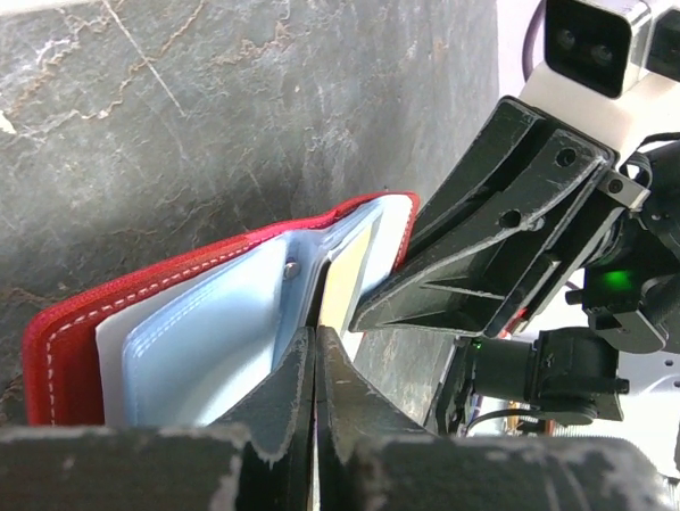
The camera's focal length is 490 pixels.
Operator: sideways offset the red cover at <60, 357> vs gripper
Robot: left 4.6cm
